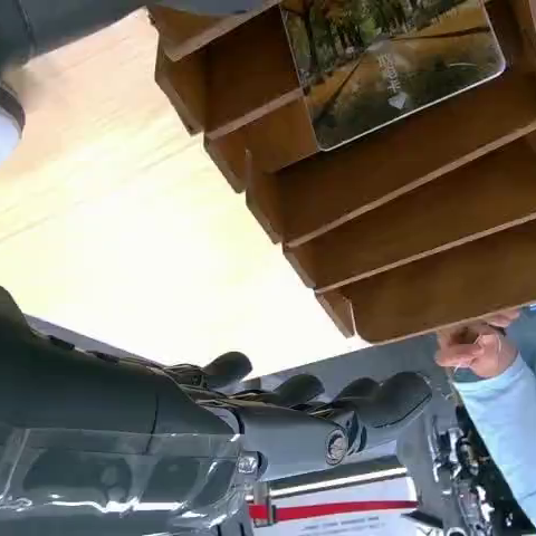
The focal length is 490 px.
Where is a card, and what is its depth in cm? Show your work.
Pixel: (391, 55)
Edge pixels: (299, 76), (489, 24)
Size in the image = sqrt((489 - 299)^2 + (76 - 24)^2) = 197 px
Real size: about 5.5 cm
Distance from the camera = focal length * real size / size in the image = 490 * 5.5 / 197 = 13.7 cm
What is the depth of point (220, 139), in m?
0.167
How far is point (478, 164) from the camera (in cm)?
19.0
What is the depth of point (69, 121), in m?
0.259
